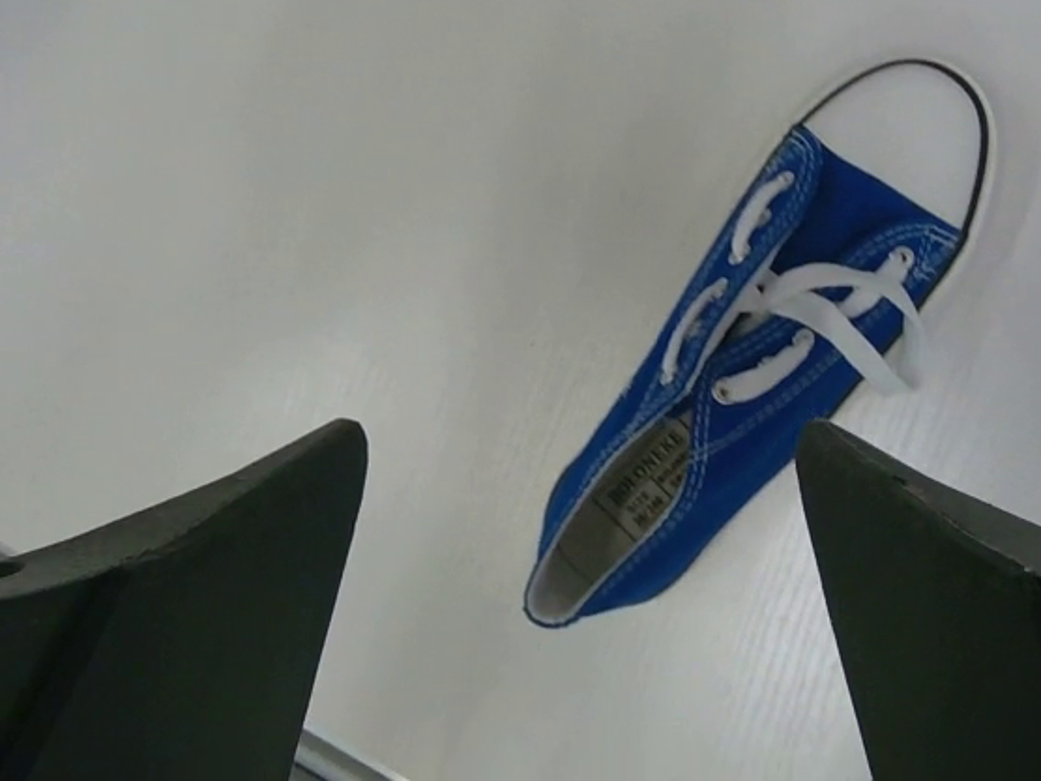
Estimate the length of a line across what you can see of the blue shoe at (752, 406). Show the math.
Real span ~ 25.4 cm
Opposite edges: (623, 606), (967, 77)
Span in the image = sqrt((967 - 623)**2 + (606 - 77)**2) = 631 px
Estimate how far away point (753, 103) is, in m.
0.318
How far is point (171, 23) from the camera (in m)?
0.386
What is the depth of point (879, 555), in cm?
10.8
